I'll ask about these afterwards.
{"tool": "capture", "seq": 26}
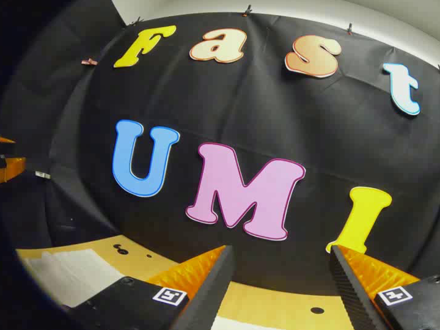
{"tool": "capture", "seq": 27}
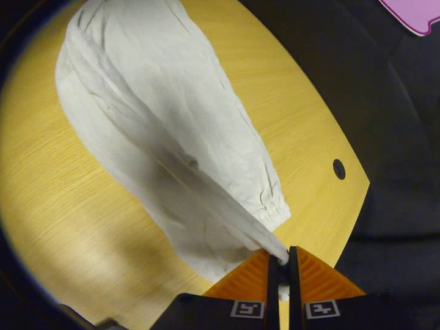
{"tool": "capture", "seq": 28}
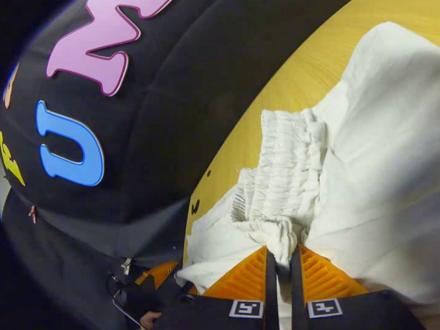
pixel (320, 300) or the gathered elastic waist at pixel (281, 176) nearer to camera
pixel (320, 300)
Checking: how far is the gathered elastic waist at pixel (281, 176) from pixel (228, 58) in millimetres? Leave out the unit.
363
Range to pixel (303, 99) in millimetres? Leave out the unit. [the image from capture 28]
261
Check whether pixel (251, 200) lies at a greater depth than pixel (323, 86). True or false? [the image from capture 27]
False.
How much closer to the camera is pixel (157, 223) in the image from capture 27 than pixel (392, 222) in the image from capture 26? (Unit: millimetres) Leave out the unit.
223
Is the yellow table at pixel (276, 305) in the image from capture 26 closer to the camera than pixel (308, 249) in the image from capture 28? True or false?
False.
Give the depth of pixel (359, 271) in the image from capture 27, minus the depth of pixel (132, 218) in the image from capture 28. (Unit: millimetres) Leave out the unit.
-300
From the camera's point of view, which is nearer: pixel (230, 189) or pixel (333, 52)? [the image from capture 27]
pixel (230, 189)
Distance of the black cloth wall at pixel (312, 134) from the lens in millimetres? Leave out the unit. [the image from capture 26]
504
